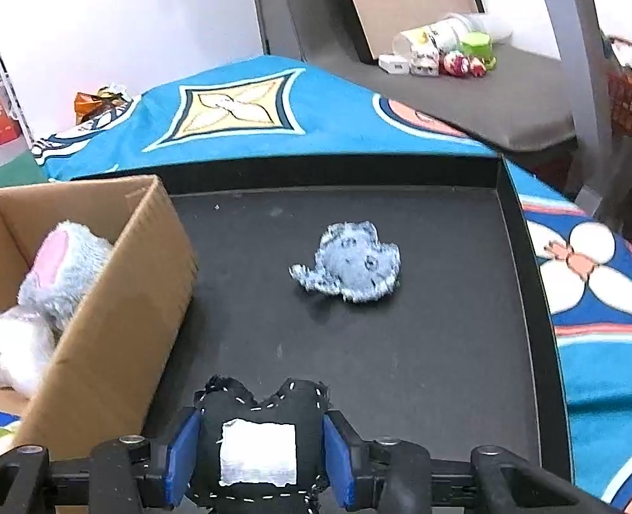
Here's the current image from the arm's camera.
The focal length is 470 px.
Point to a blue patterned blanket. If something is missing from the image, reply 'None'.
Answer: column 236, row 117
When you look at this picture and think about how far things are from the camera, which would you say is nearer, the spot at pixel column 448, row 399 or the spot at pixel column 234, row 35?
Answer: the spot at pixel column 448, row 399
